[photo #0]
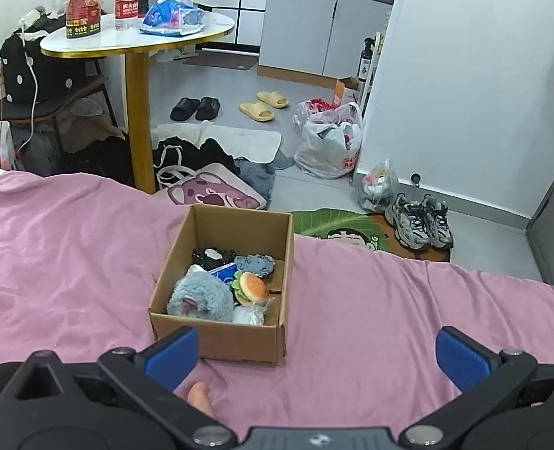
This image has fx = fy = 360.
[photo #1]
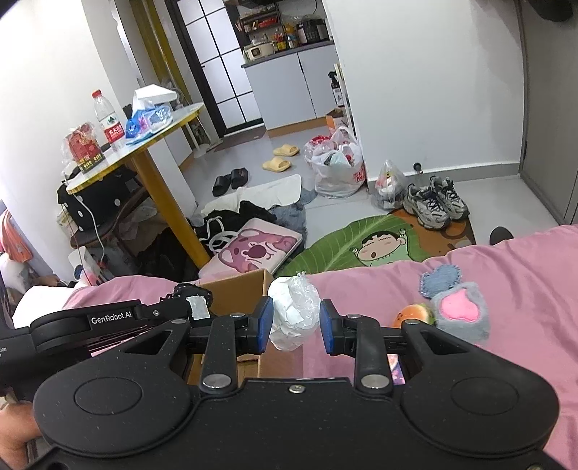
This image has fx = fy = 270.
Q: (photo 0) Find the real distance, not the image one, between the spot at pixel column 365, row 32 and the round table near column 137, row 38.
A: 1891 mm
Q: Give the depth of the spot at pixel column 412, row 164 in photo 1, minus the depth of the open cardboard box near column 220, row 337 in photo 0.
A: 811 mm
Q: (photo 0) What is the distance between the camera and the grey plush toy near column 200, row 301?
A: 405 mm
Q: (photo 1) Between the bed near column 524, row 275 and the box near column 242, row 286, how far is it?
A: 389 mm
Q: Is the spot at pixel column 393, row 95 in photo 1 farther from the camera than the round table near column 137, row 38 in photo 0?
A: yes
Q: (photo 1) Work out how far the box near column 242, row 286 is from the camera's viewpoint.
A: 333 mm
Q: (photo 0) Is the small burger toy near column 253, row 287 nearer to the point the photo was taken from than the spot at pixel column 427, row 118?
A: yes
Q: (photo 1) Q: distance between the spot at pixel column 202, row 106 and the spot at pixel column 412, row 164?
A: 976 mm
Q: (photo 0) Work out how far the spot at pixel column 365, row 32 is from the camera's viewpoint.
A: 2137 mm
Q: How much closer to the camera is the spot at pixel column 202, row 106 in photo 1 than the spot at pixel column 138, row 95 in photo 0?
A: 244 mm
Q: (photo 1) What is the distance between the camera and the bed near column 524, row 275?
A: 271 mm
